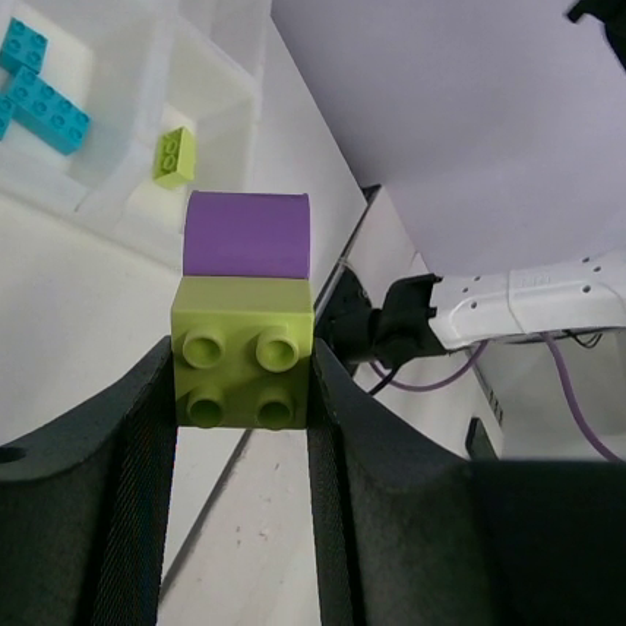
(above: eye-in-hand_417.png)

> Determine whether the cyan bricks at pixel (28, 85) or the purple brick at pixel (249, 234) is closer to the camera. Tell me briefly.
Should be the purple brick.
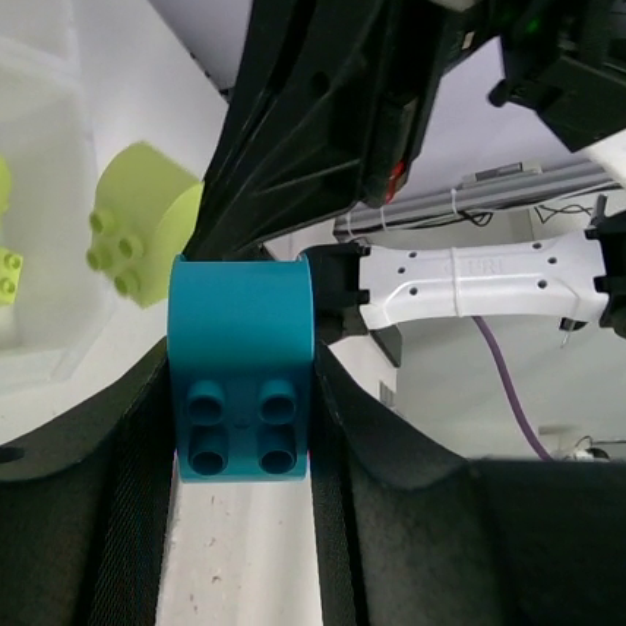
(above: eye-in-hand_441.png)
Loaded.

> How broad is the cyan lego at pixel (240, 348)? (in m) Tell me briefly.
About 0.030 m.
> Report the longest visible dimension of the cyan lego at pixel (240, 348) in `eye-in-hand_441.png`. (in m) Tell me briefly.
Best guess, 0.050 m.
